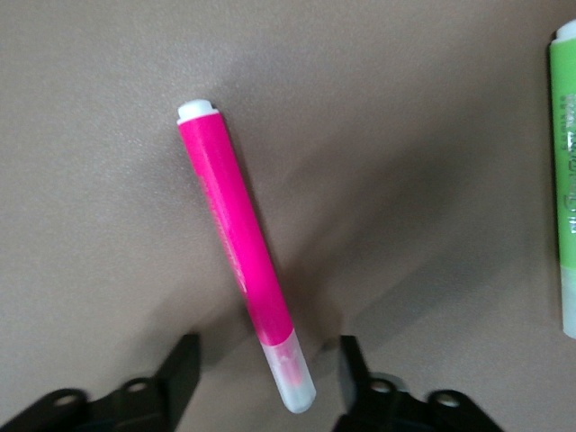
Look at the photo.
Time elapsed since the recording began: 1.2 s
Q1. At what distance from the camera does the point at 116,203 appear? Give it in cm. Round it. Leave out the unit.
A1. 14

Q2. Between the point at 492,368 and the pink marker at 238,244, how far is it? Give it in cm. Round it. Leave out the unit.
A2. 14

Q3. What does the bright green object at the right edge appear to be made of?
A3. It appears to be made of plastic.

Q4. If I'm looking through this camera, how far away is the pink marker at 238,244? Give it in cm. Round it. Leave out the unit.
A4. 13

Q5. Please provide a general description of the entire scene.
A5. A pink marker and a partly visible green marker lie on a plain greyish surface. The two black jaws of a gripper extend into view from the bottom edge, and soft shadows fall across the surface.

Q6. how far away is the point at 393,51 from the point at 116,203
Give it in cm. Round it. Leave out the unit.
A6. 12

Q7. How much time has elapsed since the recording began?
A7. The time elapsed since the recording began is 1.2 seconds.

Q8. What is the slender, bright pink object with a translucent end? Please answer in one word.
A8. Marker

